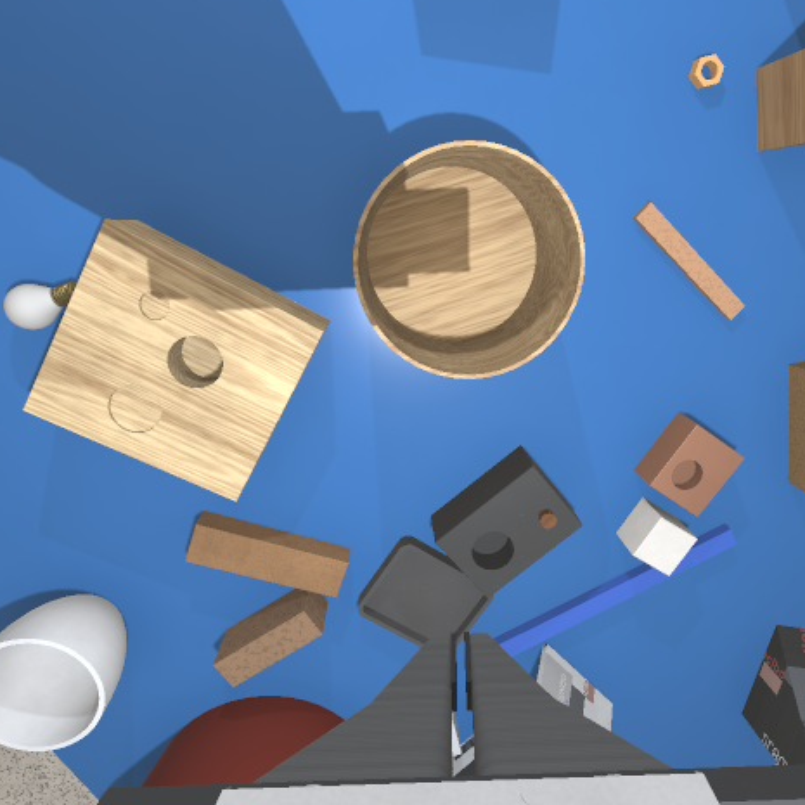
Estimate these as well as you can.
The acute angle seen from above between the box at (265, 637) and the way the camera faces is 63°.
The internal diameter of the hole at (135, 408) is 3 centimeters.
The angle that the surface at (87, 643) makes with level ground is 88°.
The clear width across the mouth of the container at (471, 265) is 13 centimeters.
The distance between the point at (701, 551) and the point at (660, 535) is 7 centimeters.
